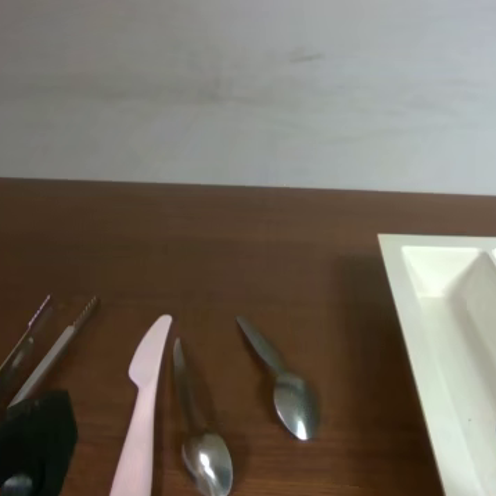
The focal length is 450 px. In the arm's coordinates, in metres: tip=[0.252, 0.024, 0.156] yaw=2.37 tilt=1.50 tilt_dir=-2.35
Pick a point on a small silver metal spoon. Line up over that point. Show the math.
Small silver metal spoon: at (294, 395)
Going straight down, the gripper lands: below the picture
Error right in the picture ≈ 0.005 m
Error up in the picture ≈ 0.136 m
Picture right, in the arm's axes = (cos(yaw), sin(yaw)) = (cos(2.37), sin(2.37)) = (-0.717, 0.697)
Picture up, in the arm's axes = (-sin(yaw), cos(yaw)) = (-0.697, -0.717)
Move = error right × picture right + error up × picture up = 0.005 × (-0.717, 0.697) + 0.136 × (-0.697, -0.717) = (-0.098, -0.094) m
New position = tip + move = (0.252, 0.024) + (-0.098, -0.094) = (0.154, -0.070) m
Length of the move = √((-0.098)² + (-0.094)²) = 0.136 m
Already lined up (within 0.02 m)? 0.136 ≥ 0.02, so no
